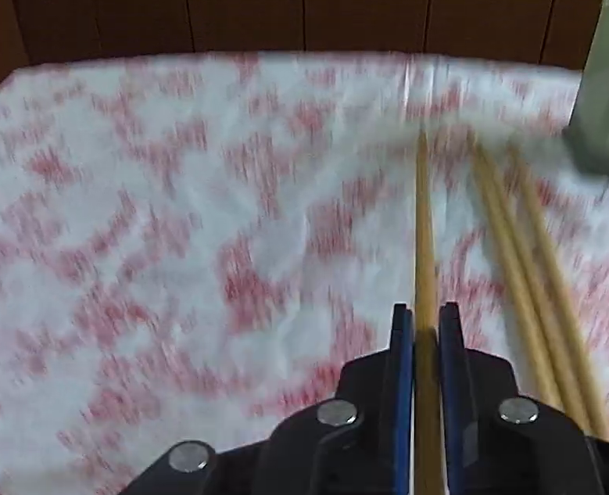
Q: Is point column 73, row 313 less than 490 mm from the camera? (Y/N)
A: Y
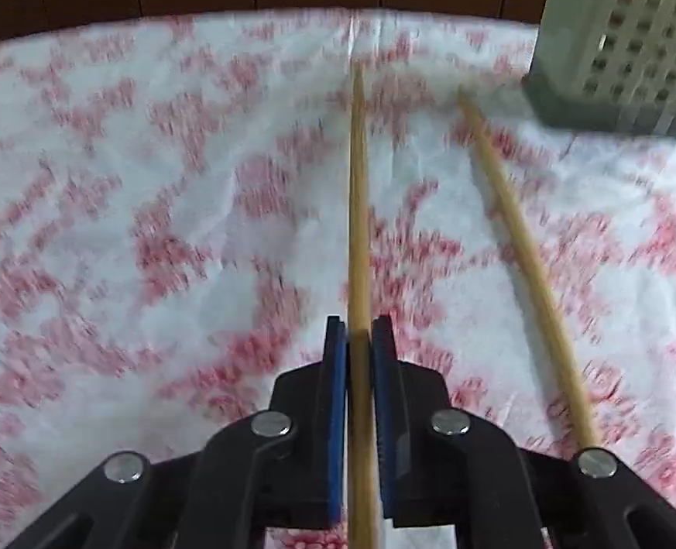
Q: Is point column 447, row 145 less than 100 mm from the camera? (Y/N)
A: N
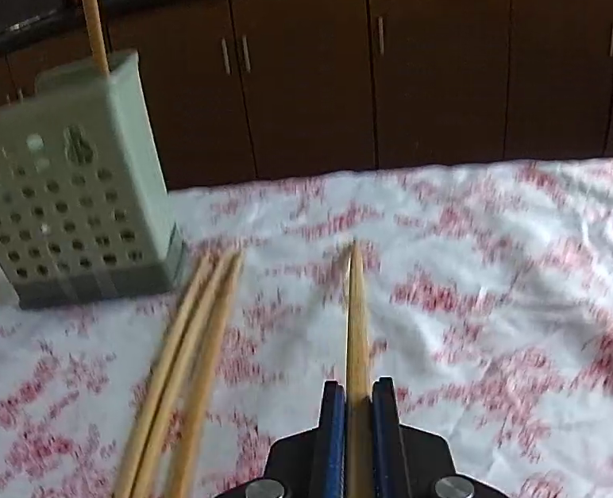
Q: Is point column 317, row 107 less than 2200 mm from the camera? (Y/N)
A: Y
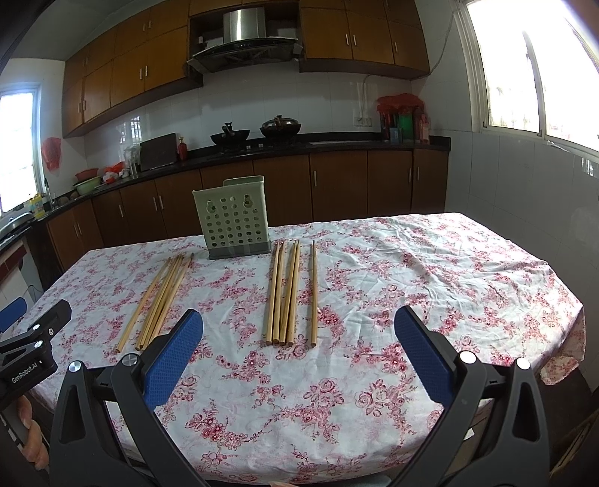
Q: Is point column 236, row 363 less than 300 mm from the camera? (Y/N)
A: Y
